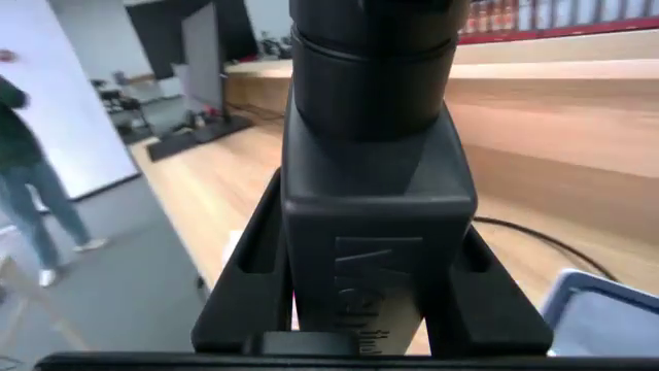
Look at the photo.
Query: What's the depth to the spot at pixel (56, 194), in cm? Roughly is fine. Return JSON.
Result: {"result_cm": 221}
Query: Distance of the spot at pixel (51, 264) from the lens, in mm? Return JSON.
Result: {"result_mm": 2260}
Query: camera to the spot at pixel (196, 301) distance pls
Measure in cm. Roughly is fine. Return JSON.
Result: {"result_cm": 191}
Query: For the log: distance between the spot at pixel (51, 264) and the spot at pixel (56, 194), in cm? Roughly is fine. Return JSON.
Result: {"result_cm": 49}
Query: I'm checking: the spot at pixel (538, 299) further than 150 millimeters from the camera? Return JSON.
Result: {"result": true}
